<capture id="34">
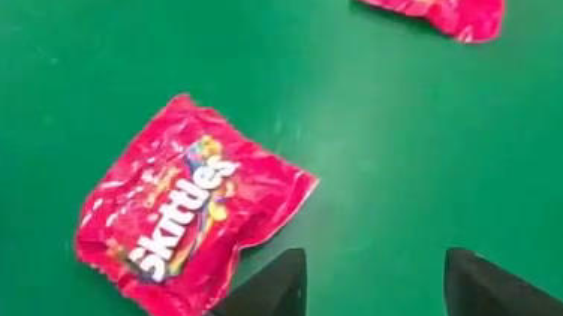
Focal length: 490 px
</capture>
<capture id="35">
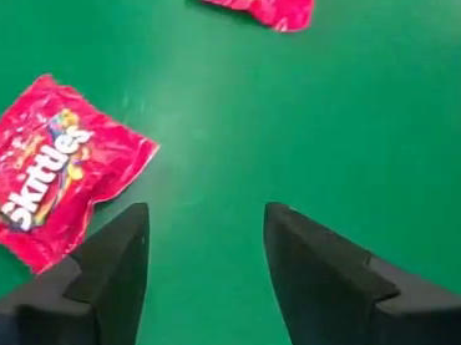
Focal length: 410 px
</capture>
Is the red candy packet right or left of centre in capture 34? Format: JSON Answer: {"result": "left"}
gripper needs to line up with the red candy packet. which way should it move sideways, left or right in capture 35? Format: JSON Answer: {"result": "left"}
